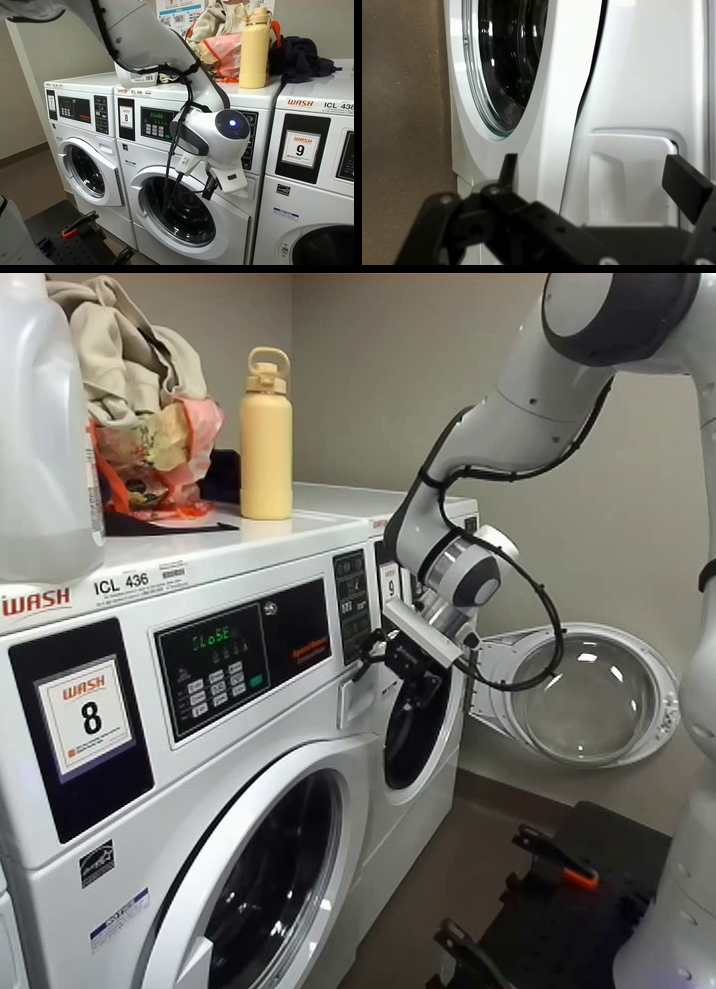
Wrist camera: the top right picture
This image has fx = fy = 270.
1. How far are point (584, 247) and the recessed grip @ (609, 184) from each other?
Close to 6.4in.
2. From the camera, how far is the recessed grip @ (609, 184)?
9.1in.
3. Which is farther away in this picture, point (688, 223) or point (658, 226)?
Point (688, 223).
4. the depth at point (548, 25)?
Roughly 8.6in from the viewpoint.
5. Which of point (692, 128) or point (616, 147) is the shorter distance from the camera?
Point (692, 128) is closer.
